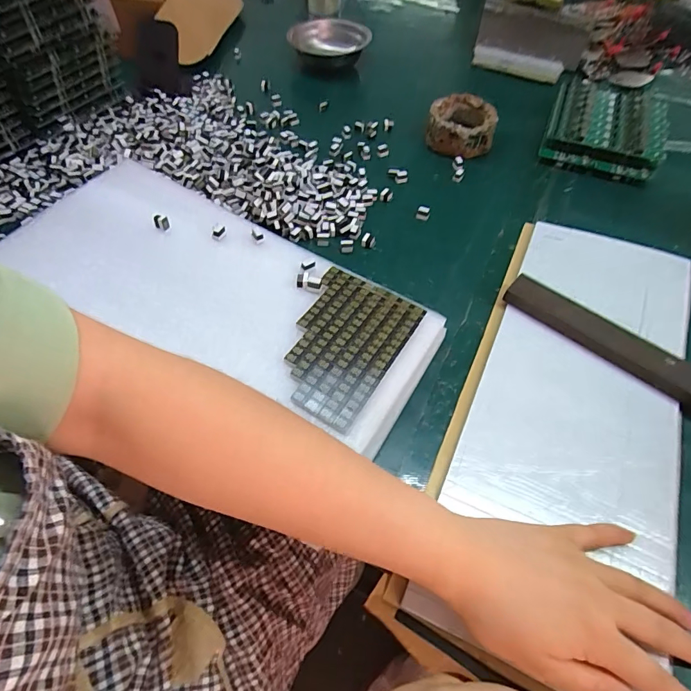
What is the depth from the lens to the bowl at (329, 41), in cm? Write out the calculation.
Edge pixels: (287, 38), (372, 38)
Physical size across the view ~ 13.8 cm
Size in pixels = 372 - 287 = 85 px
Focal length ~ 430 px
Distance from the camera = focal length * physical size / size in pixels = 430 * 13.8 / 85 = 69.8 cm
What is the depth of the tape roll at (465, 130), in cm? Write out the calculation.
Edge pixels: (426, 126), (496, 126)
Physical size across the view ~ 9.3 cm
Size in pixels = 496 - 426 = 70 px
Distance from the camera = focal length * physical size / size in pixels = 430 * 9.3 / 70 = 57.1 cm
